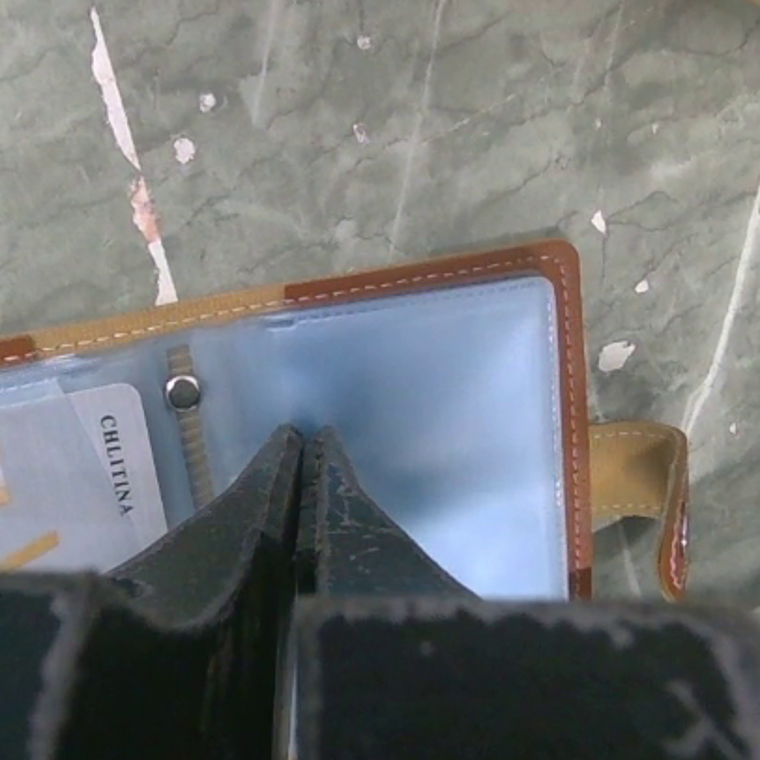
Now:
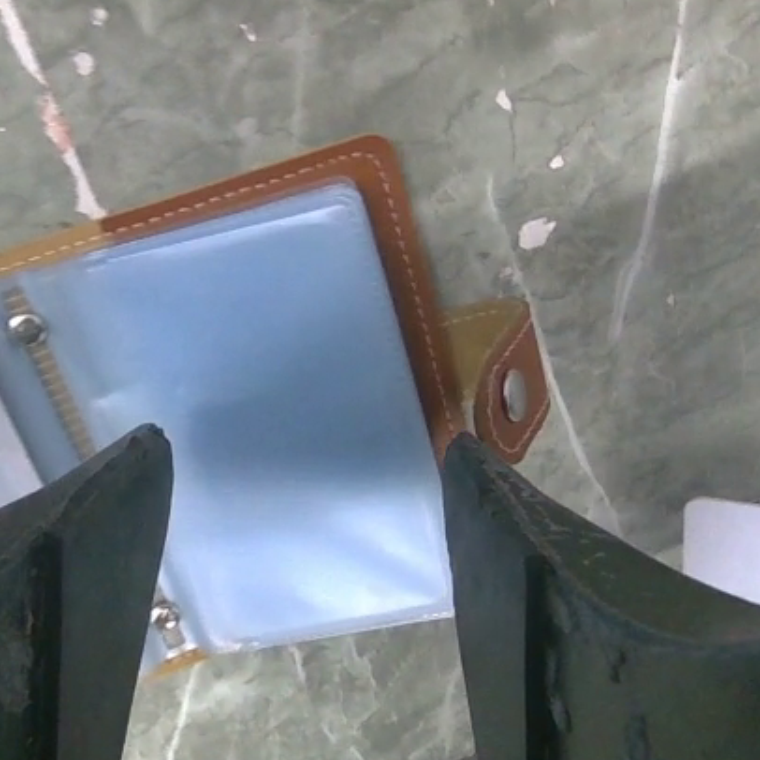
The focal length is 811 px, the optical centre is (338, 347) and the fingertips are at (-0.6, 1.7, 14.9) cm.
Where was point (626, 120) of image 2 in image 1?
[709, 250]
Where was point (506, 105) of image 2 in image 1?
[601, 227]
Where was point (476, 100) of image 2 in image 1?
[573, 219]
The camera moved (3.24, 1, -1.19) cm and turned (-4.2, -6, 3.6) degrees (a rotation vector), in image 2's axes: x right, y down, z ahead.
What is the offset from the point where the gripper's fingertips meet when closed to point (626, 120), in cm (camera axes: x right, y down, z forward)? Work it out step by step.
In image 1: (709, 250)
Lens distortion: small
Corrected for the turn = (709, 250) rotated by (4.2, 6, -3.6) degrees = (814, 154)
Disparity in x = 814 - 626 = 188 px
Pixels from centre = 814 - 338 = 476 px
Depth = (focal length · move right - pixels from centre · move ahead) / disparity = (811 · 3.24 - 476 · (-1.19)) / 188 = (2627.64 - (-566.44)) / 188 = 3194.08 / 188 = 17.0 cm
Right of the camera = (x - centre x) · depth / focal length = (626 - 338) · 17.0 / 811 = 6.0 cm
Down from the camera = (y - centre y) · depth / focal length = (120 - 347) · 17.0 / 811 = -4.8 cm
From the fingertips = (right, down, depth) - fingertips = (6.0, -4.8, 17.0) - (-0.6, 1.7, 14.9) = (6.6, -6.5, 2.1) cm
Between the fingers? no
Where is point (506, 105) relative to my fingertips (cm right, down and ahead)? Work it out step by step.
In image 1: (601, 227)
Lens distortion: small
Corrected for the turn = (601, 227) rotated by (4.2, 6, -3.6) degrees = (693, 139)
Disparity in x = 693 - 506 = 187 px
Pixels from centre = 693 - 338 = 355 px
Depth = (focal length · move right - pixels from centre · move ahead) / disparity = (811 · 3.24 - 355 · (-1.19)) / 187 = (2627.64 - (-422.45)) / 187 = 3050.09 / 187 = 16.3 cm
Right of the camera = (x - centre x) · depth / focal length = (506 - 338) · 16.3 / 811 = 3.4 cm
Down from the camera = (y - centre y) · depth / focal length = (105 - 347) · 16.3 / 811 = -4.9 cm
From the fingertips = (right, down, depth) - fingertips = (3.4, -4.9, 16.3) - (-0.6, 1.7, 14.9) = (4.0, -6.6, 1.4) cm
Between the fingers? no
